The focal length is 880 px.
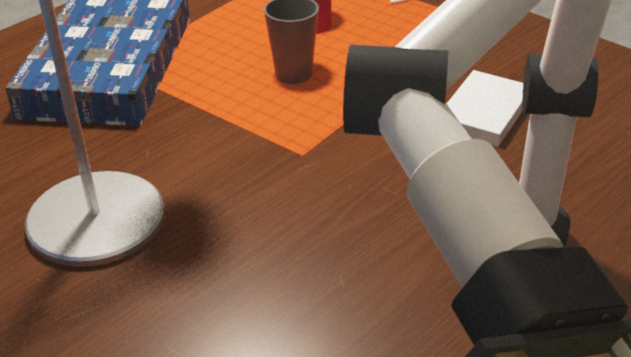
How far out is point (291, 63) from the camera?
46.44 inches

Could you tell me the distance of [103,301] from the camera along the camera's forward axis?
2.925 feet

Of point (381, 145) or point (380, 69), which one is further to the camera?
point (381, 145)

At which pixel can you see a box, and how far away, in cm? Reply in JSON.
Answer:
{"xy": [104, 56], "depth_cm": 117.6}

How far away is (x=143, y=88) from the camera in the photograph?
113.4 cm

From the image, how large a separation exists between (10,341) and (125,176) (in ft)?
0.823

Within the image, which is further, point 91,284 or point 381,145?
point 381,145

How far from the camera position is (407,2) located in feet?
4.542

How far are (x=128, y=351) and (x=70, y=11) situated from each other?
0.627m

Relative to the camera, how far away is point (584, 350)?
45.0cm

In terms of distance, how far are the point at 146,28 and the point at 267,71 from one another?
0.590 ft

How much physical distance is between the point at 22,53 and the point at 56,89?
0.210 meters

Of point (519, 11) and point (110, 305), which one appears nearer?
point (519, 11)

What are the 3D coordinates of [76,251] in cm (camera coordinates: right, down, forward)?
(-25.3, 7.7, 93.0)

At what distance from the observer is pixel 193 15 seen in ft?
4.480

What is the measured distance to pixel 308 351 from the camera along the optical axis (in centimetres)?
83.5

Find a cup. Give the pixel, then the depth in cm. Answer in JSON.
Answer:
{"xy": [292, 37], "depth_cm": 115.0}

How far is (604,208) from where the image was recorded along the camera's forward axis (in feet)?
3.249

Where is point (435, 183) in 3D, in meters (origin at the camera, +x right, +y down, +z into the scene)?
(0.066, 0.003, 0.480)
